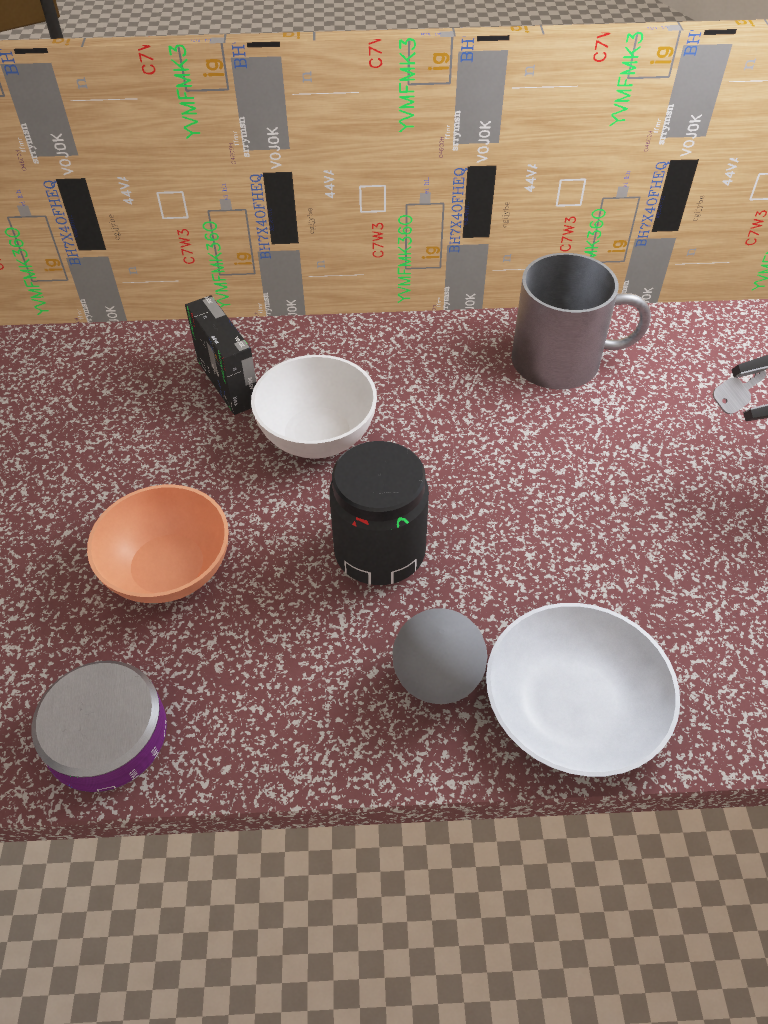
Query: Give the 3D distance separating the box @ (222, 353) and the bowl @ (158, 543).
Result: Approximately 17.4 cm
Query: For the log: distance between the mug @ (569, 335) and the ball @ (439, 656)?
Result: Approximately 34.3 cm
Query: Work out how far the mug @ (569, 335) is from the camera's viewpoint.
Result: Approximately 79.1 cm
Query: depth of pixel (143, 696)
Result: Approximately 61.0 cm
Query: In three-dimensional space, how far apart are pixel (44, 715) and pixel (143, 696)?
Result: Approximately 6.6 cm
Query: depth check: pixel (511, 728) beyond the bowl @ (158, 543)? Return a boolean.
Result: False
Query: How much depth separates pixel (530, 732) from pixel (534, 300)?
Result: Approximately 16.2 cm
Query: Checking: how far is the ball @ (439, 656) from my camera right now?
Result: Approximately 59.7 cm
